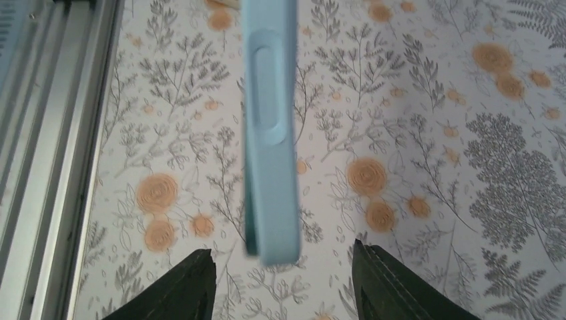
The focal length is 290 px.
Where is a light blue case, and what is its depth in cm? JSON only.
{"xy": [267, 16], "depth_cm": 6.7}
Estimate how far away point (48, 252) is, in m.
0.250
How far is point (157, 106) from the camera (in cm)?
30.8
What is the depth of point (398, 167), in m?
0.285
